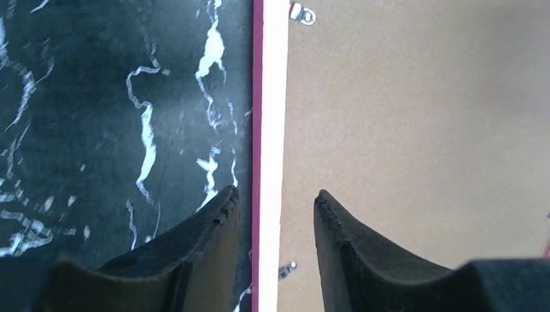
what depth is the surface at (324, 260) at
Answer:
11.7 cm.
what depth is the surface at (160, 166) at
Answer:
22.7 cm.
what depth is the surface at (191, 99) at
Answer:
21.6 cm.
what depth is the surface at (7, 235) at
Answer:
21.4 cm.
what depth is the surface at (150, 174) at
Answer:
22.7 cm.
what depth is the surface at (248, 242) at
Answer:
27.1 cm.
